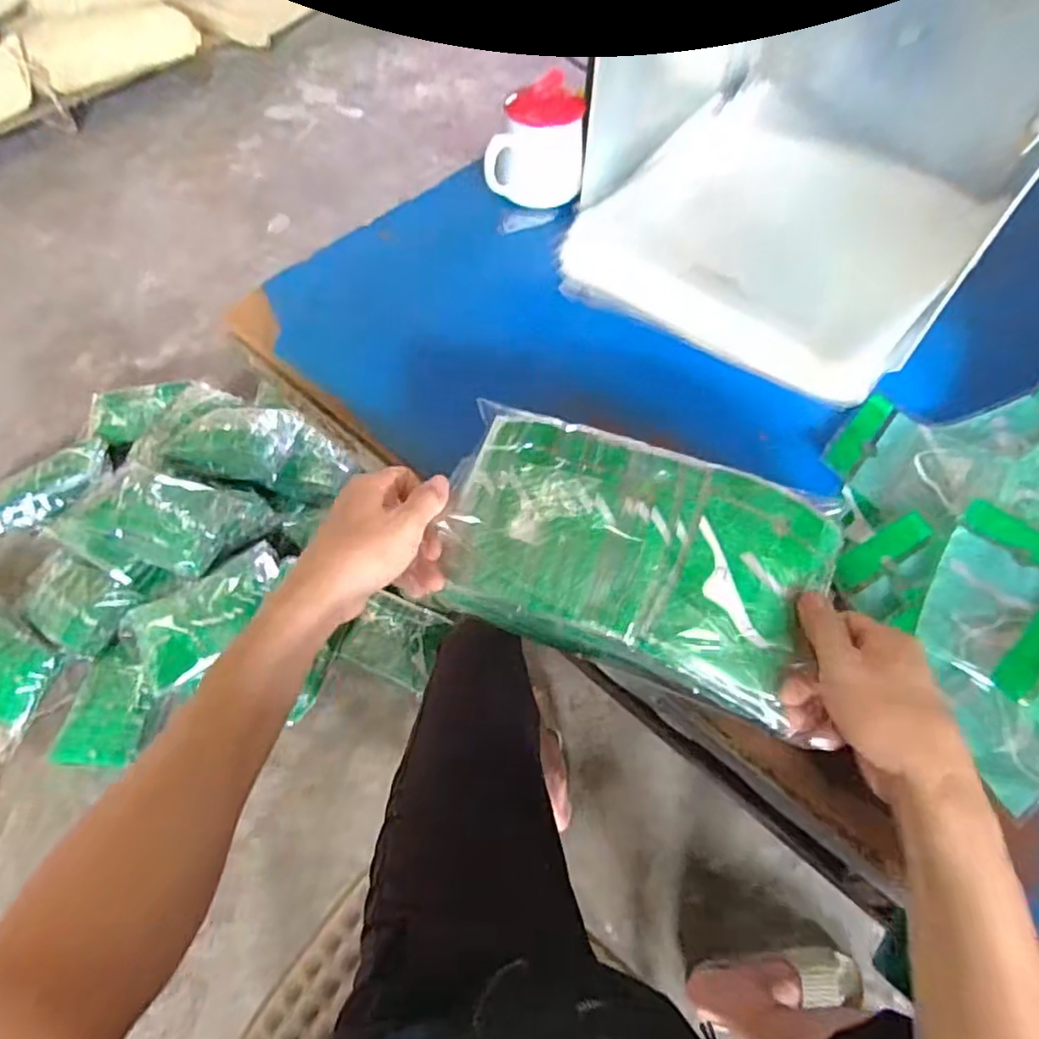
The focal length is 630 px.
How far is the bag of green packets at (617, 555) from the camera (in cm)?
41.7
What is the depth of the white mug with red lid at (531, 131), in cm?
68.2
